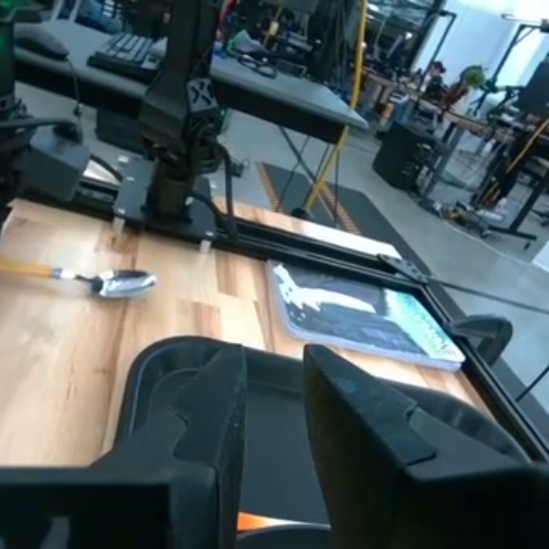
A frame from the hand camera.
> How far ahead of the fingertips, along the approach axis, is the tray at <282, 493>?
Estimated 0.17 m.
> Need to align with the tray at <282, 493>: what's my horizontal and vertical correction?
Roughly 0.02 m right and 0.21 m down.
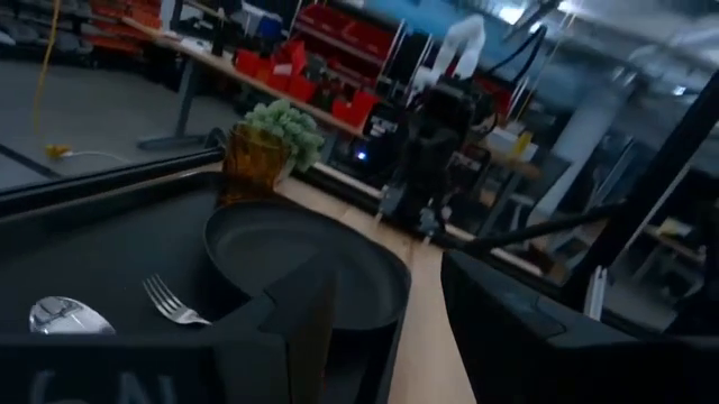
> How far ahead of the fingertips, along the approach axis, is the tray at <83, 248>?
Estimated 0.21 m.
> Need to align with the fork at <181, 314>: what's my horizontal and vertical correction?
Roughly 0.17 m left and 0.14 m down.
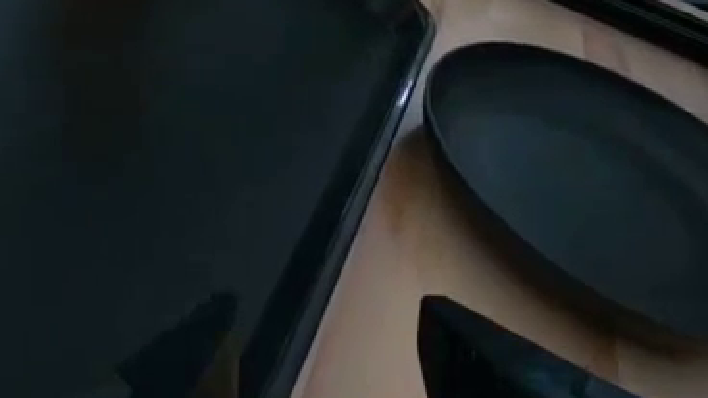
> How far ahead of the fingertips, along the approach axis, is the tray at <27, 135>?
Estimated 0.19 m.
